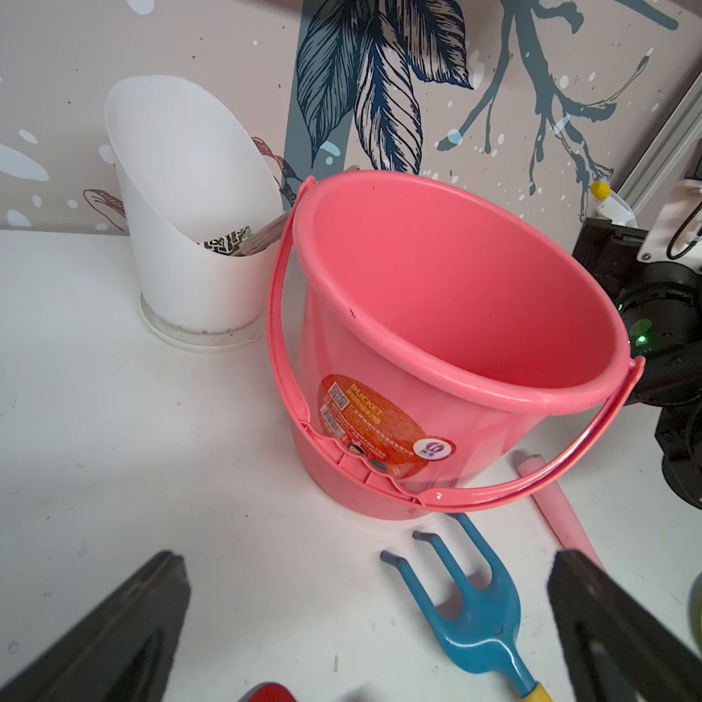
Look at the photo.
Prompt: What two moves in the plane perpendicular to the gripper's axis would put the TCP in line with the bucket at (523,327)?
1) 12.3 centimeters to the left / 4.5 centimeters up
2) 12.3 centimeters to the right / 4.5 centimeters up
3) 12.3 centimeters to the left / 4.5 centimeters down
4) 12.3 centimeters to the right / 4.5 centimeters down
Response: 4) 12.3 centimeters to the right / 4.5 centimeters down

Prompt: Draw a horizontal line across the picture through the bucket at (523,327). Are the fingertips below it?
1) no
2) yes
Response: 2) yes

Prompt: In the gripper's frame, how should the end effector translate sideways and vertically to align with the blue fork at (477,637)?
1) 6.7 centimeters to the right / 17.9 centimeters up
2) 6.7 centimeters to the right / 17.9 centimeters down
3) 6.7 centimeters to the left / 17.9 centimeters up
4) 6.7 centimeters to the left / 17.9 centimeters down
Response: 2) 6.7 centimeters to the right / 17.9 centimeters down

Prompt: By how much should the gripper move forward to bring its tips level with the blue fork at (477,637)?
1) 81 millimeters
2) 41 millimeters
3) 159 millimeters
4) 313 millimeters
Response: 1) 81 millimeters

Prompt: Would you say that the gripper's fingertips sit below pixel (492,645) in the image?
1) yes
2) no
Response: 2) no

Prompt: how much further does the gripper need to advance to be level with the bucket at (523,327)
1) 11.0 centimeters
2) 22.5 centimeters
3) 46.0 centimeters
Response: 2) 22.5 centimeters

